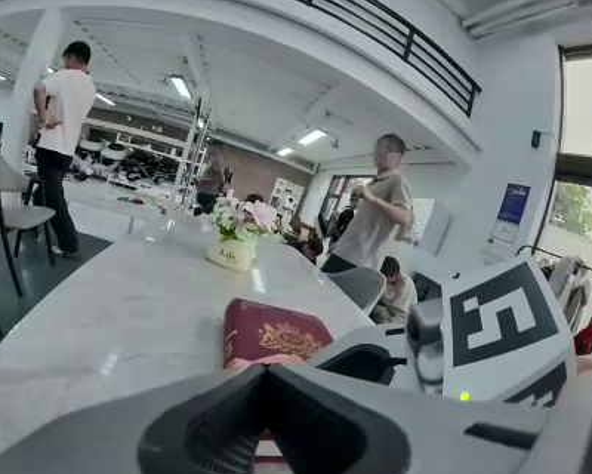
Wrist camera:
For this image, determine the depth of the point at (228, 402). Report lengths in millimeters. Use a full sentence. From where the picture was taken, the point at (228, 402) is about 67 mm away.
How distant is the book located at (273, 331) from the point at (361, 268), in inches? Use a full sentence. The direct distance between the point at (361, 268) and the book located at (273, 331) works out to 38.8 in.
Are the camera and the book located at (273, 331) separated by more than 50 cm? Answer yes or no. no
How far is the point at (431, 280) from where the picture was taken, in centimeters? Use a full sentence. The z-distance from the camera to the point at (431, 280) is 261.5 cm.
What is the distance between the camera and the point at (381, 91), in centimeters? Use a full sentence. The point at (381, 91) sits 216.4 cm from the camera.
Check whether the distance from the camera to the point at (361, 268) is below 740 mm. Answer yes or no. no
